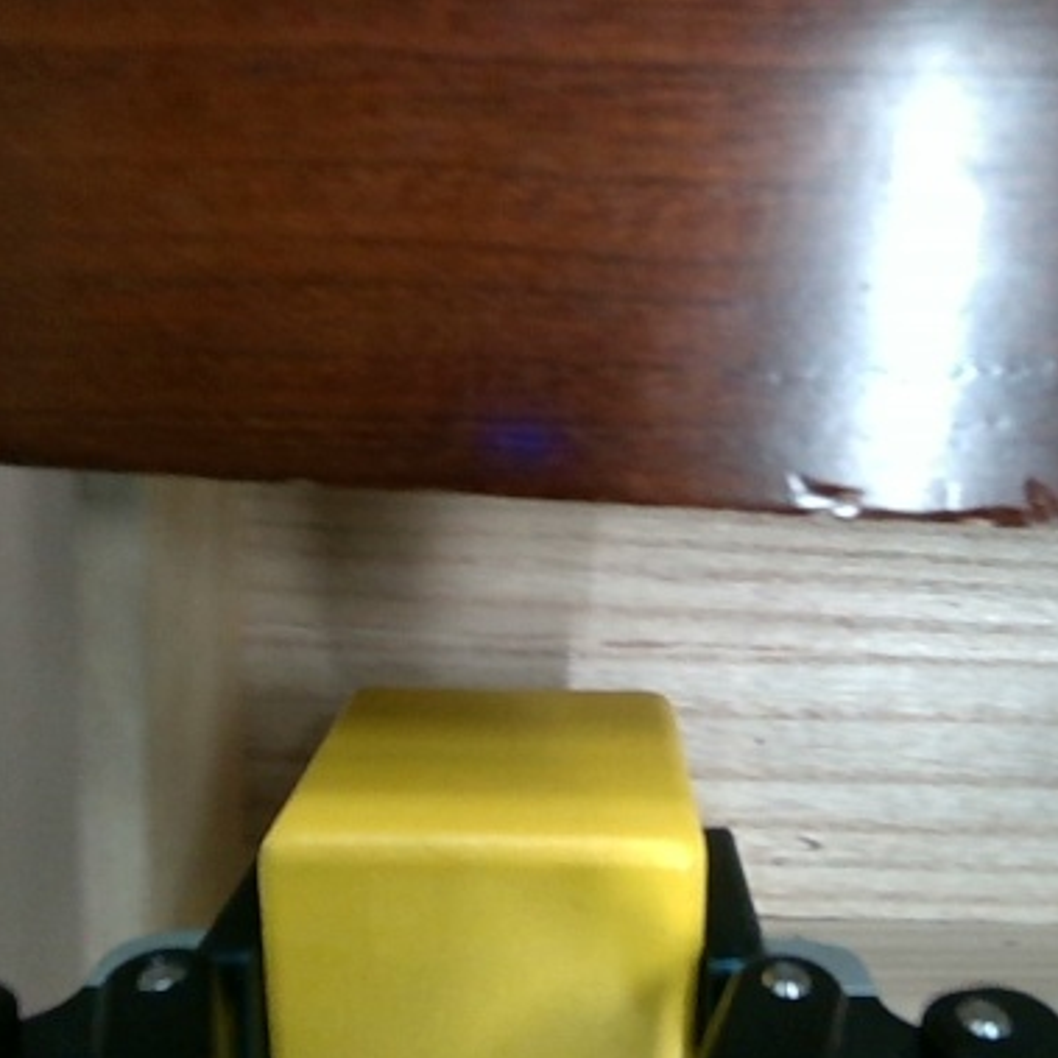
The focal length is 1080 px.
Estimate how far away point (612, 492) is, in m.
0.118
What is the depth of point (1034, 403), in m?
0.118
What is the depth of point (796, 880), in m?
0.219
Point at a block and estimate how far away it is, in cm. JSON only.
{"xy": [484, 858], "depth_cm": 11.9}
